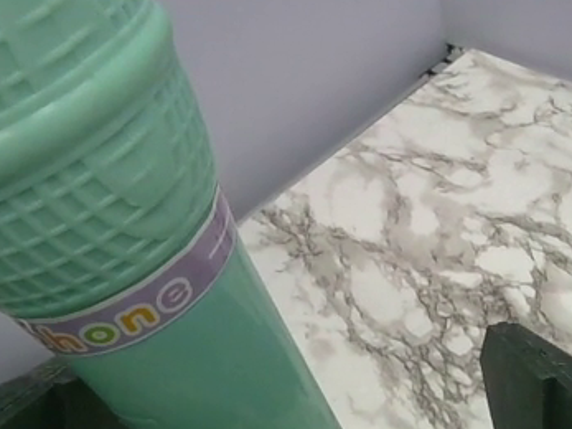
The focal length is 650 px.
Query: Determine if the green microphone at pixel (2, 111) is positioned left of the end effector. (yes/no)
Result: Yes.
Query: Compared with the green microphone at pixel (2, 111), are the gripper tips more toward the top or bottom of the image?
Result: Bottom.
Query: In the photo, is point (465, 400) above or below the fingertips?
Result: Below.
